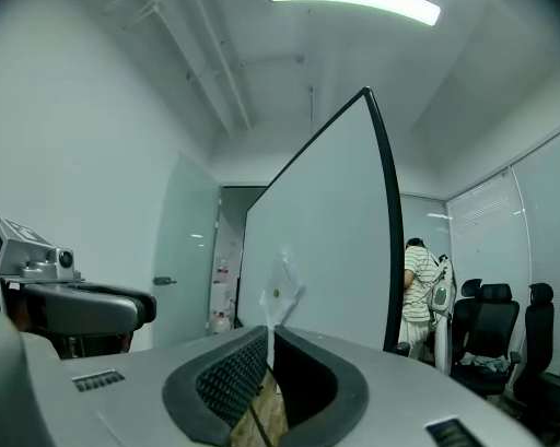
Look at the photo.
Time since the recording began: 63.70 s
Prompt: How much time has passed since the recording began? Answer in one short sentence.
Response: 63.70 s have passed since the recording began.

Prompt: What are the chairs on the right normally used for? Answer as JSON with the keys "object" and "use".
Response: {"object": "chair", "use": "sitting"}

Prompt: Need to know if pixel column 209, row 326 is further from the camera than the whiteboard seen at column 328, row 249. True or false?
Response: True

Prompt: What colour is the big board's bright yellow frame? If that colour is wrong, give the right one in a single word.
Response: Black

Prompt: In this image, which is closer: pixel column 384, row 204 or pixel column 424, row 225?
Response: Pixel column 384, row 204

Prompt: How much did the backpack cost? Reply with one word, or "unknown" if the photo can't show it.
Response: Unknown

